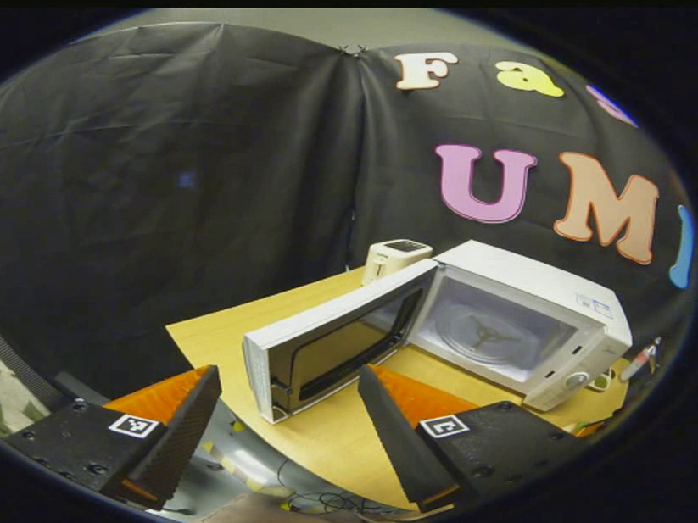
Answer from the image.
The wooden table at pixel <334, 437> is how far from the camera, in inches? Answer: Somewhere near 12.1in.
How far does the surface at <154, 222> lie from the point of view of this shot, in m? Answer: 0.537m.
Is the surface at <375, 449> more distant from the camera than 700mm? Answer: no
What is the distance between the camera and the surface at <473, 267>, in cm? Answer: Somewhere near 41.3cm.
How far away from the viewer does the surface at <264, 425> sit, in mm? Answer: Around 304mm.
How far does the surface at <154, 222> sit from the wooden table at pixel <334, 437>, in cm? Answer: Roughly 65.5cm in a straight line.
